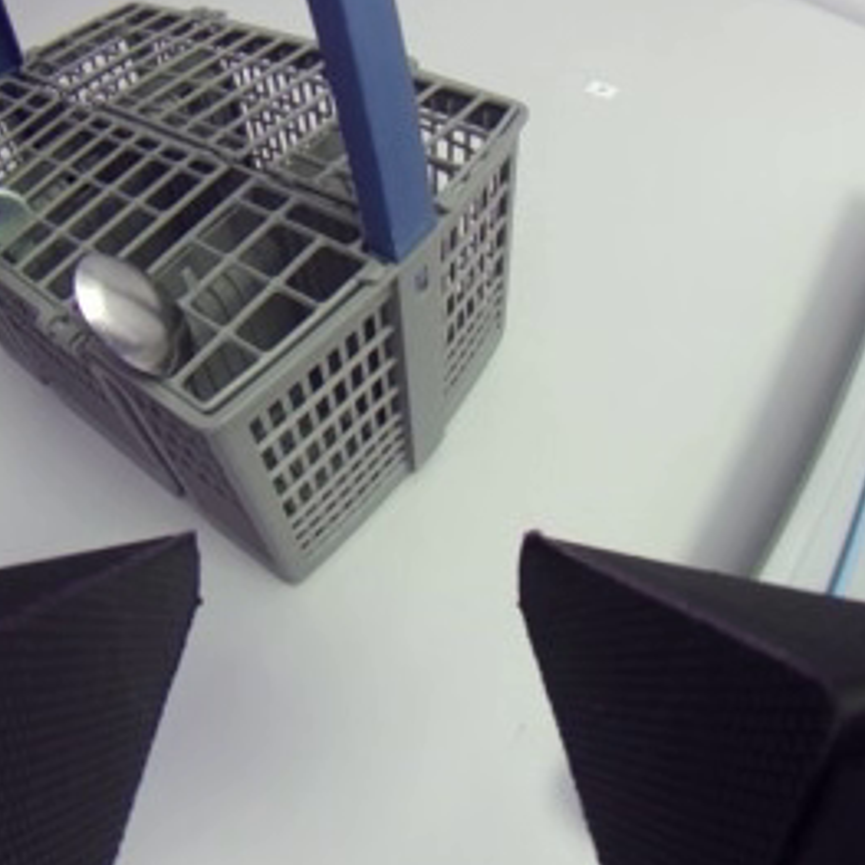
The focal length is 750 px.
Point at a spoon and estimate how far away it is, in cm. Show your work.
Pixel: (123, 307)
Opposite edges: (78, 263), (174, 358)
Size in the image = sqrt((174 - 78)^2 + (358 - 263)^2) = 135 px
True size: about 3.4 cm
Depth = focal length * true size / size in the image = 750 * 3.4 / 135 = 18.9 cm
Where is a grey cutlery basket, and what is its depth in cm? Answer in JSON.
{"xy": [356, 307], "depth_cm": 19.5}
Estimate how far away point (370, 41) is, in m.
0.156
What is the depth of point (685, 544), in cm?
25.7
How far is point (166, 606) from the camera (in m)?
0.102
